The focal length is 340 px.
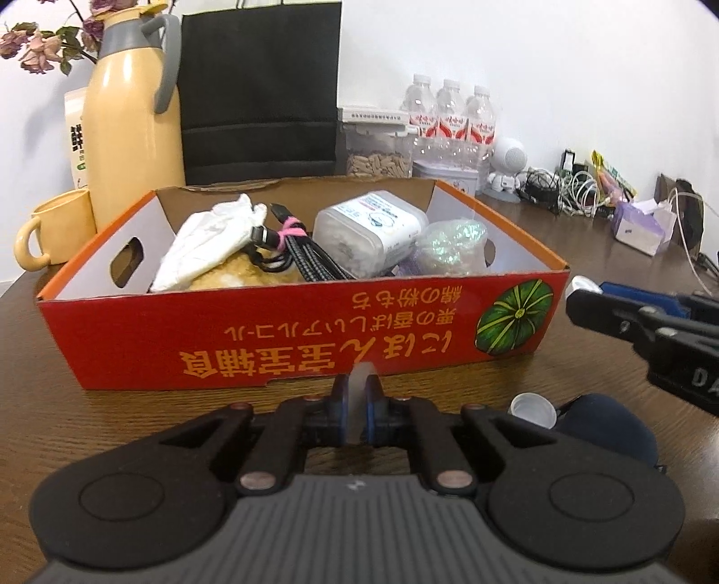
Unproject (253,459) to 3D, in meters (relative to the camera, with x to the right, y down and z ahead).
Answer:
(-0.023, 0.035, 0.065)

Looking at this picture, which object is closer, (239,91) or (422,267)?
(422,267)

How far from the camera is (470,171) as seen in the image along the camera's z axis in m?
0.514

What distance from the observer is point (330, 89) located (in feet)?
1.382

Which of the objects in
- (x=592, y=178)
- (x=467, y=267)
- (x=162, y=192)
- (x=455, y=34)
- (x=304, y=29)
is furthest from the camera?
(x=592, y=178)

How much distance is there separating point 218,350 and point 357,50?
1.905 ft

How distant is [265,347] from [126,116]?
13.17 inches

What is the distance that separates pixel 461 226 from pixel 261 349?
17.4 centimetres

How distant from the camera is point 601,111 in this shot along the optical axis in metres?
0.590

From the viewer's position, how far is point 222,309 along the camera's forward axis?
0.482ft

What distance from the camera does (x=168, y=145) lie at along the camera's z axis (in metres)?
0.330

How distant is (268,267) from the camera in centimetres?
18.9

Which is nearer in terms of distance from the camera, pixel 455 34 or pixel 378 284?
pixel 378 284

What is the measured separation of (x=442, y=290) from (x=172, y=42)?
1.226 ft

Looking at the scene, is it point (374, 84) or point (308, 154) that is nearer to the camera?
point (308, 154)

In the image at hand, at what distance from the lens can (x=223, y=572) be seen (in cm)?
3.4

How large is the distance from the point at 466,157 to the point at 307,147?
30.5cm

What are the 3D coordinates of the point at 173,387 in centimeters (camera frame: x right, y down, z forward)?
(-10.8, 5.1, 17.1)

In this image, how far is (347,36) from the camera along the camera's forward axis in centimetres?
46.5

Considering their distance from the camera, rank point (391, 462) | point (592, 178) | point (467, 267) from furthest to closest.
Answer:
point (592, 178), point (467, 267), point (391, 462)

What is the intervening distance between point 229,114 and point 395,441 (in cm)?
50.0

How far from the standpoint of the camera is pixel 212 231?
7.54 inches

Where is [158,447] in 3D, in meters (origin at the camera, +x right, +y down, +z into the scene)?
(-0.047, 0.035, 0.064)
